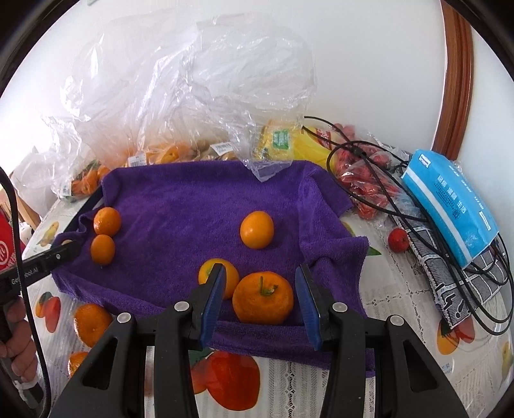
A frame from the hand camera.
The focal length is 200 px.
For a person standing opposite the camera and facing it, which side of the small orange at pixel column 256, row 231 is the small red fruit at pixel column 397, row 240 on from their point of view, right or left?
Left
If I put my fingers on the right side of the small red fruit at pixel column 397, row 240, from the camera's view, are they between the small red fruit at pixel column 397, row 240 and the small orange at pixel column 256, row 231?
No
